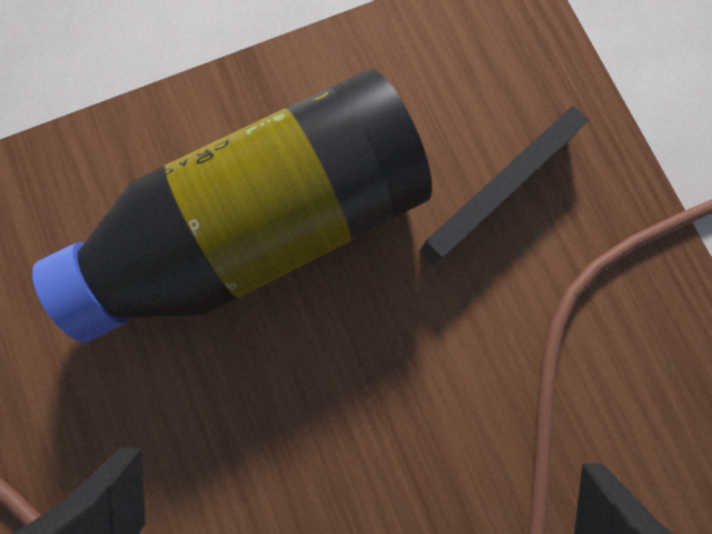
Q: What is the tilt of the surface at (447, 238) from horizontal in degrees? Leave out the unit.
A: 0
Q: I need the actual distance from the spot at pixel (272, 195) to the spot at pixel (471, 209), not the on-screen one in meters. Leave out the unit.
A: 0.072
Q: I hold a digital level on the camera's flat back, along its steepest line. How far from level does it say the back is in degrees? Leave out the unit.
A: 10
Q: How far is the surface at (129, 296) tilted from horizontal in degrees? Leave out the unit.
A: 50
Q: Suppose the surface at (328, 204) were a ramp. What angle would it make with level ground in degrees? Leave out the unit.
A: 40
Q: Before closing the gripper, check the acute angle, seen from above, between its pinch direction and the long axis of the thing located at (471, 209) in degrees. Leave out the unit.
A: 45
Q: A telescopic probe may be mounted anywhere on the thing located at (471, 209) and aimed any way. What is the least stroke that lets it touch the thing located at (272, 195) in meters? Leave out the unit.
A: 0.010
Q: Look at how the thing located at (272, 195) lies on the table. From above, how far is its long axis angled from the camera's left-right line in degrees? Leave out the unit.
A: 28
